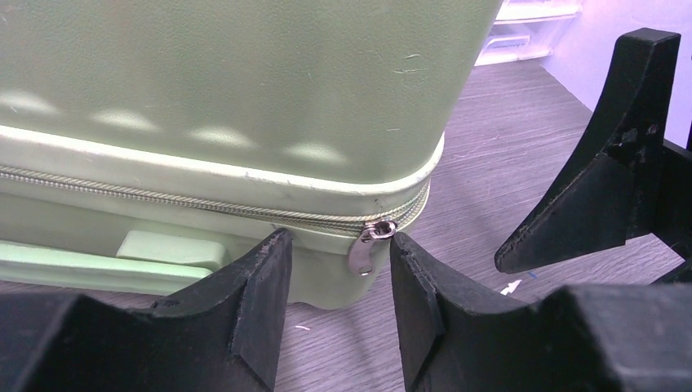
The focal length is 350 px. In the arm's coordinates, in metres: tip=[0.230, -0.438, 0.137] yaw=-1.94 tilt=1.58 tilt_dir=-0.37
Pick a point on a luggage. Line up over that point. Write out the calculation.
Luggage: pixel (215, 122)
Where the gripper would land: (340, 240)
Gap right in the picture ≈ -0.048 m
Gap up in the picture ≈ 0.004 m
Picture right, in the arm's axes = (cos(yaw), sin(yaw)) = (cos(-1.94), sin(-1.94)) = (-0.361, -0.933)
Picture up, in the arm's axes = (-sin(yaw), cos(yaw)) = (0.933, -0.361)
Move = gap right * picture right + gap up * picture up = -0.048 * (-0.361, -0.933) + 0.004 * (0.933, -0.361) = (0.021, 0.043) m
New position = tip + move = (0.230, -0.438) + (0.021, 0.043) = (0.251, -0.395) m
Distance to move = sqrt(0.021^2 + 0.043^2) = 0.048 m
Lined up before moving (within 0.02 m)? 0.048 >= 0.02, so no
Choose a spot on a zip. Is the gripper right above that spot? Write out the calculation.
Zip: pixel (370, 229)
Where the gripper would land: (340, 240)
Gap right in the picture ≈ 0.010 m
Gap up in the picture ≈ -0.003 m
Picture right, in the arm's axes = (cos(yaw), sin(yaw)) = (cos(-1.94), sin(-1.94)) = (-0.361, -0.933)
Picture up, in the arm's axes = (-sin(yaw), cos(yaw)) = (0.933, -0.361)
Move = gap right * picture right + gap up * picture up = 0.010 * (-0.361, -0.933) + (-0.003) * (0.933, -0.361) = (-0.006, -0.008) m
New position = tip + move = (0.230, -0.438) + (-0.006, -0.008) = (0.224, -0.446) m
Distance to move = sqrt((-0.006)^2 + (-0.008)^2) = 0.010 m
Lined up (within 0.02 m)? 0.010 < 0.02, so yes
